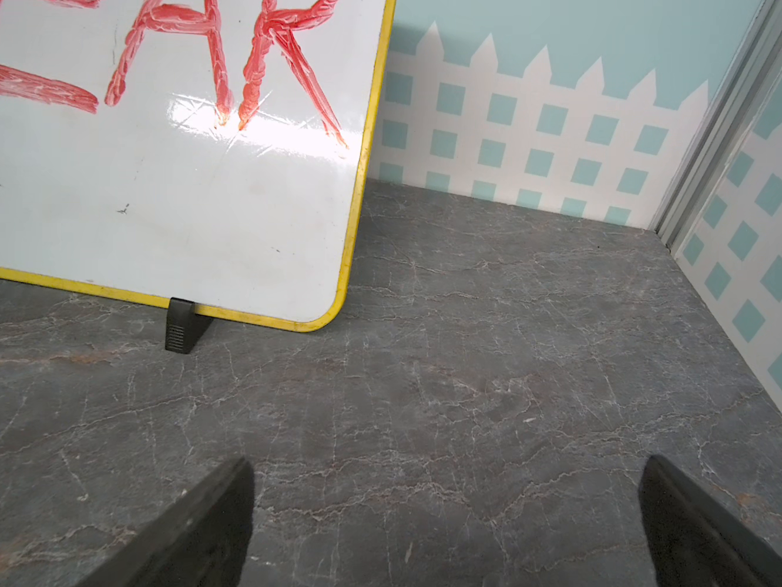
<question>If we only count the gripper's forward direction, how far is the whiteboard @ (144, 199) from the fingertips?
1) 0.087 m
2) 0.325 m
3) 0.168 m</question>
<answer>3</answer>
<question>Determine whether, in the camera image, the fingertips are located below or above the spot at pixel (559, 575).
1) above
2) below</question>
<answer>1</answer>
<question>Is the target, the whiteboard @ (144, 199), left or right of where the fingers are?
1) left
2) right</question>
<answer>1</answer>
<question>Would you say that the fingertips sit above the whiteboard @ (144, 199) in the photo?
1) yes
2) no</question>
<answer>2</answer>
